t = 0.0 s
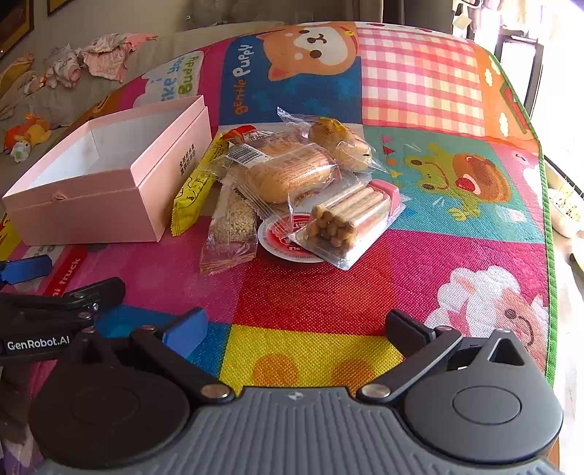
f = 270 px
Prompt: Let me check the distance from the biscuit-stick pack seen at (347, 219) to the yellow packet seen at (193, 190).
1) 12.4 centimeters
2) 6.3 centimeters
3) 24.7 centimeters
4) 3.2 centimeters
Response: 1)

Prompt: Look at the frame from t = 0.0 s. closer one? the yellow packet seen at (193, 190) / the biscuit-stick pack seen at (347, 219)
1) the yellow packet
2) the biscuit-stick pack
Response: 2)

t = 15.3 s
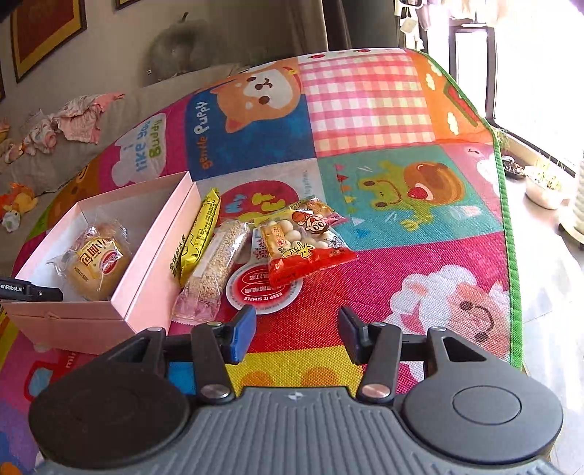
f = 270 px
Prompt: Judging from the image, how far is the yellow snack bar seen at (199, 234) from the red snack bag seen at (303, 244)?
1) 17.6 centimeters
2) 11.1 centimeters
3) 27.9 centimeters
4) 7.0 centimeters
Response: 2)

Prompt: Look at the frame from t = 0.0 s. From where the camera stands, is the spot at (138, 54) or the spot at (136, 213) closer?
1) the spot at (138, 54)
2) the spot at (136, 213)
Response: 2)

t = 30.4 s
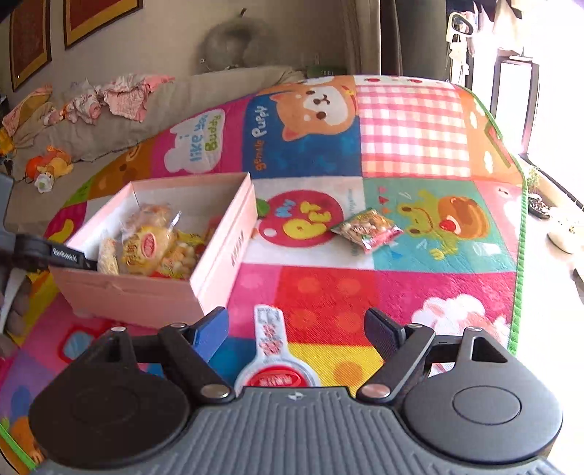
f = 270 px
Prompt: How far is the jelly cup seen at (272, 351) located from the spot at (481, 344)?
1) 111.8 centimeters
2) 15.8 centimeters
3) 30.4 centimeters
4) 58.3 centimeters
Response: 2)

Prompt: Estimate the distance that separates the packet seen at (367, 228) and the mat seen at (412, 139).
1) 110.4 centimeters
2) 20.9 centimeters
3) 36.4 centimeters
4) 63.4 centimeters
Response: 2)

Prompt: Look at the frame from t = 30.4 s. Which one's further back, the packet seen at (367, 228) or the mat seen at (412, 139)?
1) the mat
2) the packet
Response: 1)

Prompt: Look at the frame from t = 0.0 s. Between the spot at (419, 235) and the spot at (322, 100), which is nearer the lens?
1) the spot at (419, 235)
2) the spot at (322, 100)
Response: 1)

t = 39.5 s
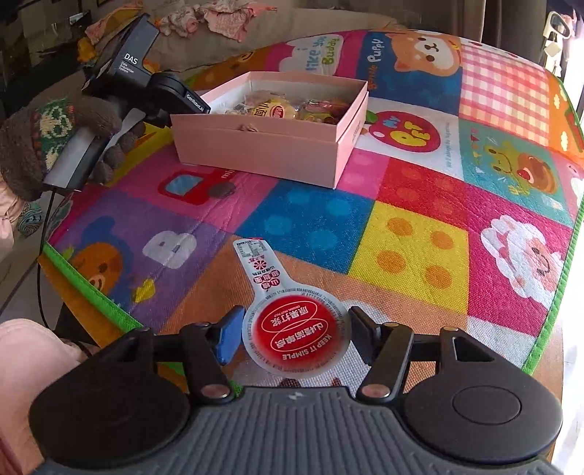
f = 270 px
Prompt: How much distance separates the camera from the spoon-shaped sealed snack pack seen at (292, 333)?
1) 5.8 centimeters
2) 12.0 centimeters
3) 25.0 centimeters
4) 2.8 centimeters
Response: 2)

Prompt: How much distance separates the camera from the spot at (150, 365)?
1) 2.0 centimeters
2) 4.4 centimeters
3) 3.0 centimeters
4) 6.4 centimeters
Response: 4)

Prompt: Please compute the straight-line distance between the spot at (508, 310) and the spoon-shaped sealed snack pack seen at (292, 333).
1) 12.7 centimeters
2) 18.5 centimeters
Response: 2)

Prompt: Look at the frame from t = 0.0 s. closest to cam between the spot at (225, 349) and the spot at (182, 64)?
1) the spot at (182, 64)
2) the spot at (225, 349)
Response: 2)

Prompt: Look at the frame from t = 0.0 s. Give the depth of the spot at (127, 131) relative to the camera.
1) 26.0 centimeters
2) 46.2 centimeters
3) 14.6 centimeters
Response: 1)

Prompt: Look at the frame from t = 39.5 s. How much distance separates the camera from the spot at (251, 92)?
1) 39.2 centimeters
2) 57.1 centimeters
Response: 1)

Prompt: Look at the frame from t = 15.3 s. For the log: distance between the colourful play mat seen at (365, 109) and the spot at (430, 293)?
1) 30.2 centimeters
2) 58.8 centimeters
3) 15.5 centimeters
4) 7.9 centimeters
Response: 1)

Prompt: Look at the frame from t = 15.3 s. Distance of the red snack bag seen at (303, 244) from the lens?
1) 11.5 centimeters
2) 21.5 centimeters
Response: 2)

